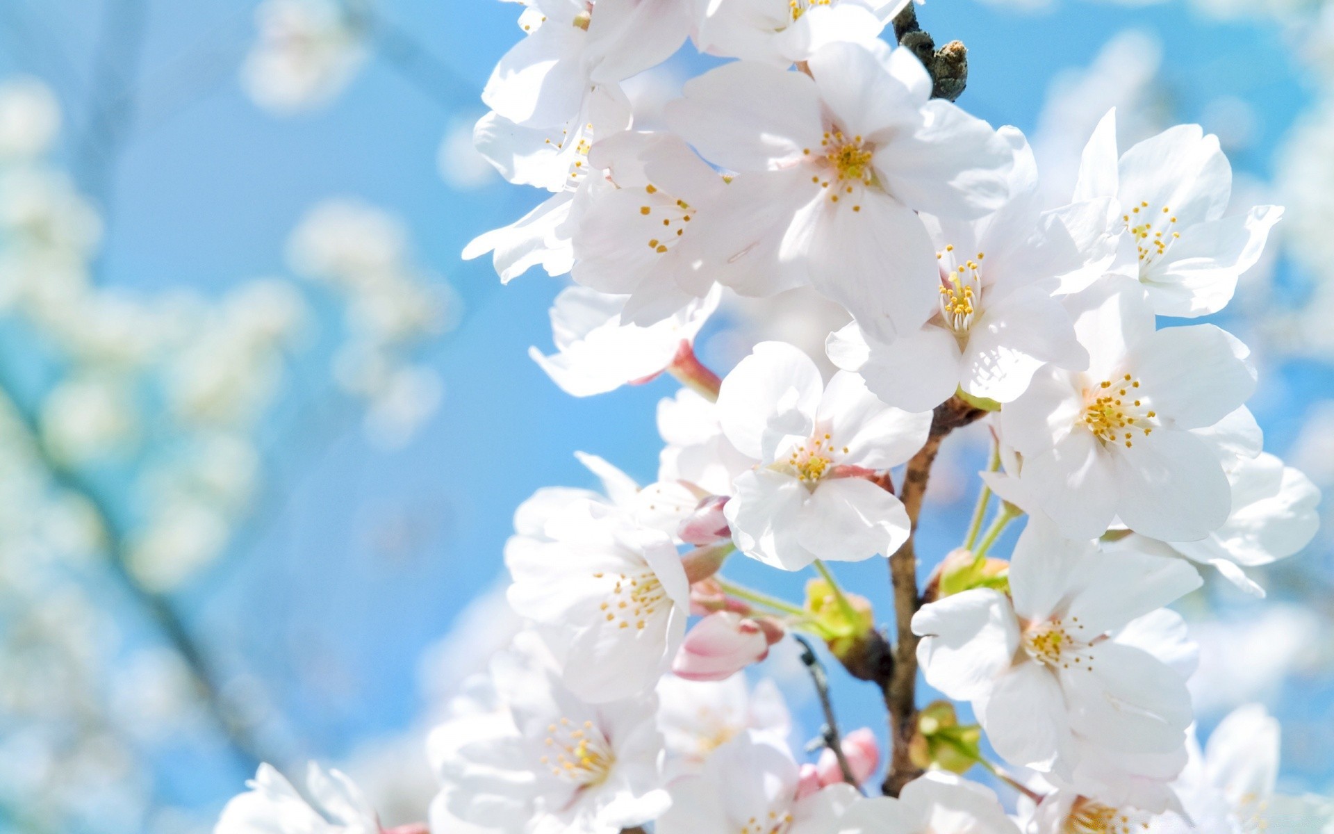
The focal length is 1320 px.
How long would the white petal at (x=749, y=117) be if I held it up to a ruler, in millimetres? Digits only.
15
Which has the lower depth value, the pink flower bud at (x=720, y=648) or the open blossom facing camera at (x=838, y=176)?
open blossom facing camera
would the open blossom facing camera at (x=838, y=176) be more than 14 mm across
yes
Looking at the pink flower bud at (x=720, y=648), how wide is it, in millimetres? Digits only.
8
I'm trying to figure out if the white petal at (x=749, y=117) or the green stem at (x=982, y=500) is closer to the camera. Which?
white petal
